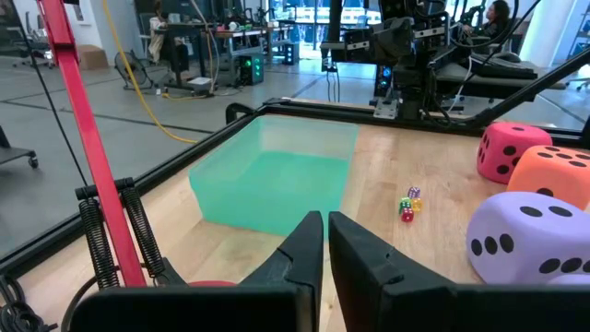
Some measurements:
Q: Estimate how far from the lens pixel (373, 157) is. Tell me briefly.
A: About 54.5 cm.
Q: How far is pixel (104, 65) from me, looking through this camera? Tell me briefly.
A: 529.1 cm from the camera.
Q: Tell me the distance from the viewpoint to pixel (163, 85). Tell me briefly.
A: Looks like 419.5 cm.
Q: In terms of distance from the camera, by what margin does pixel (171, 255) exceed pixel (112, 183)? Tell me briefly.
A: Pixel (171, 255) is farther by 13.5 cm.
